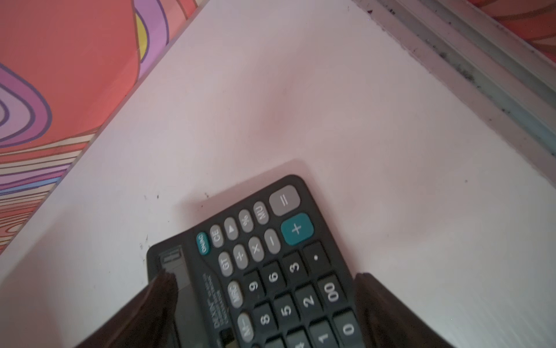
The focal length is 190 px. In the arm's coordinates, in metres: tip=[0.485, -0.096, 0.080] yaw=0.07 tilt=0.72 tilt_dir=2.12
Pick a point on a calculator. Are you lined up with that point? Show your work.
Calculator: pixel (270, 240)
Spot straight below the gripper: (296, 259)
Error right in the image ≈ -0.020 m
Error up in the image ≈ 0.011 m
Image right, in the arm's axes = (cos(yaw), sin(yaw)) = (cos(0.07), sin(0.07)) = (0.998, 0.070)
Image up, in the arm's axes = (-sin(yaw), cos(yaw)) = (-0.070, 0.998)
Move = error right × image right + error up × image up = -0.020 × (0.998, 0.070) + 0.011 × (-0.070, 0.998) = (-0.021, 0.010) m
Goal = tip + move = (0.485, -0.096) + (-0.021, 0.010) = (0.464, -0.086) m
Length of the move = √((-0.021)² + 0.010²) = 0.023 m
Lined up (within 0.02 m)? 0.023 ≥ 0.02, so no
